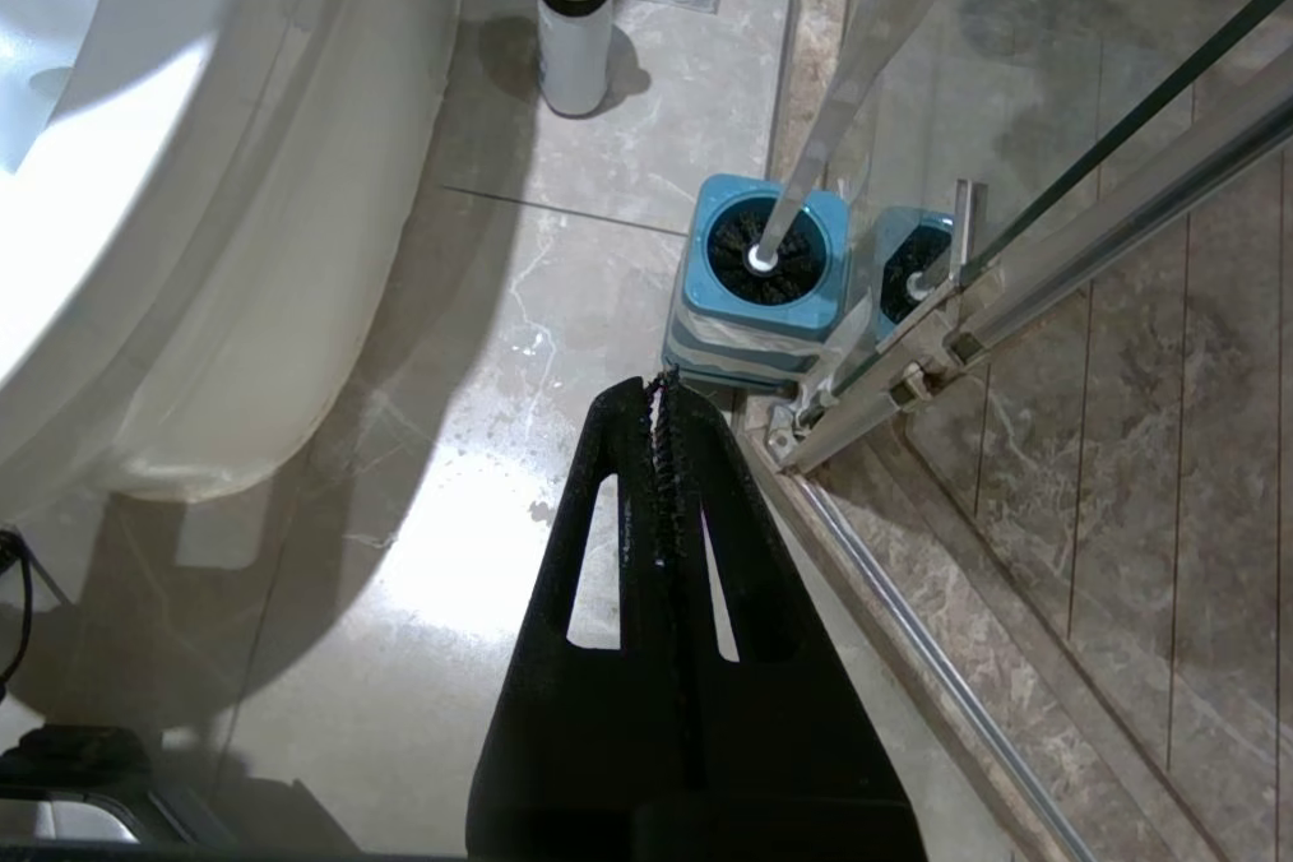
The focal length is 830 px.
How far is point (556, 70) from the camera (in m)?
0.675
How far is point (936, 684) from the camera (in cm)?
58.6
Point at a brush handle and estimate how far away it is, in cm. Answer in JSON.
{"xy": [863, 59], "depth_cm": 32.7}
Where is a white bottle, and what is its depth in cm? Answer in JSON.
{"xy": [585, 33], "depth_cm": 62.6}
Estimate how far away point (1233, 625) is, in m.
0.620
